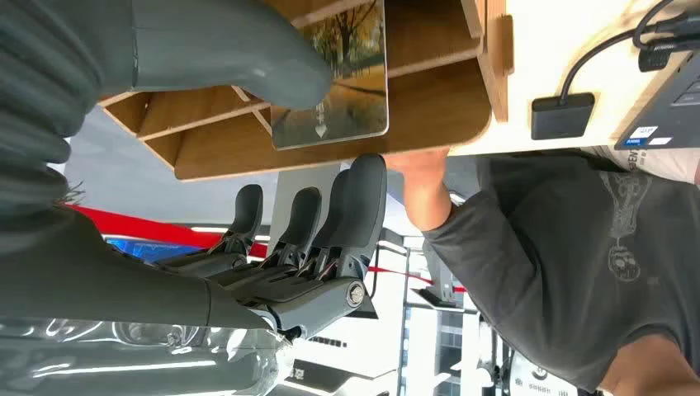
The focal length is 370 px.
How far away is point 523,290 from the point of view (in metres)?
0.481

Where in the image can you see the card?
[360, 87]

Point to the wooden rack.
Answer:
(430,108)
